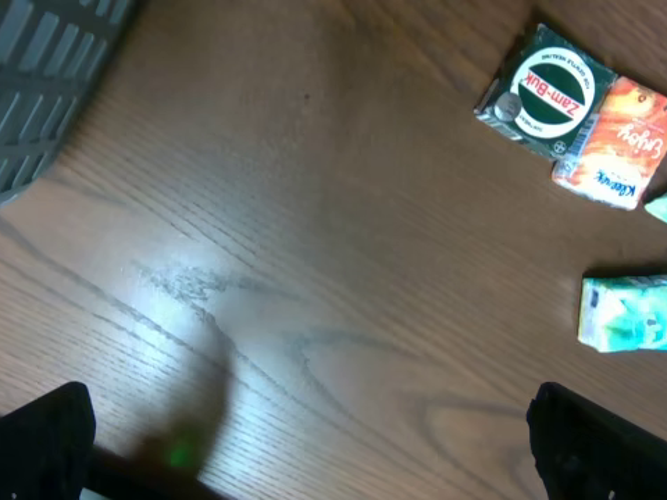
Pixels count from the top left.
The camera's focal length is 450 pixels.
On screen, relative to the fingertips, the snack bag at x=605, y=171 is higher.
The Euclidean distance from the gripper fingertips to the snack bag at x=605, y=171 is 0.293 metres.
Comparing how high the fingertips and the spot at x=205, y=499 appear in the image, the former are higher.
